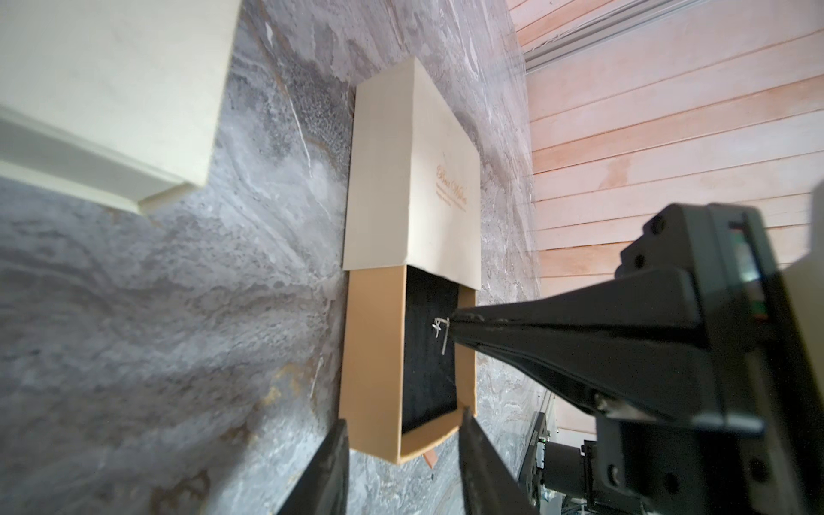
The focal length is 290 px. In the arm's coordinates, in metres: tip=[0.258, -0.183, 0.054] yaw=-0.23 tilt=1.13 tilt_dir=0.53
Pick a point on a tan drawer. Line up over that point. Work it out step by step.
Tan drawer: pixel (372, 357)
Where the gripper would land: (321, 408)
Gap right in the picture ~ 0.007 m
Gap up in the picture ~ 0.019 m
Picture right, in the arm's axes = (cos(yaw), sin(yaw)) = (cos(-0.23), sin(-0.23)) = (0.974, -0.228)
Picture up, in the arm's axes = (-sin(yaw), cos(yaw)) = (0.228, 0.974)
Move = gap right * picture right + gap up * picture up = 0.007 * (0.974, -0.228) + 0.019 * (0.228, 0.974) = (0.011, 0.017) m
Goal = tip + move = (0.258, -0.183) + (0.011, 0.017) = (0.269, -0.166) m
Distance to move = sqrt(0.011**2 + 0.017**2) = 0.02025 m
Already lined up (within 0.02 m)? 0.02025 >= 0.02, so no
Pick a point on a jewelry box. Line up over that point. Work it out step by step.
Jewelry box: pixel (415, 179)
Where the gripper would land: (321, 408)
Gap right in the picture ~ 0.008 m
Gap up in the picture ~ 0.085 m
Picture right, in the arm's axes = (cos(yaw), sin(yaw)) = (cos(-0.23), sin(-0.23)) = (0.974, -0.228)
Picture up, in the arm's axes = (-sin(yaw), cos(yaw)) = (0.228, 0.974)
Move = gap right * picture right + gap up * picture up = 0.008 * (0.974, -0.228) + 0.085 * (0.228, 0.974) = (0.027, 0.081) m
Goal = tip + move = (0.258, -0.183) + (0.027, 0.081) = (0.285, -0.102) m
Distance to move = sqrt(0.027**2 + 0.081**2) = 0.085 m
Already lined up (within 0.02 m)? 0.085 >= 0.02, so no
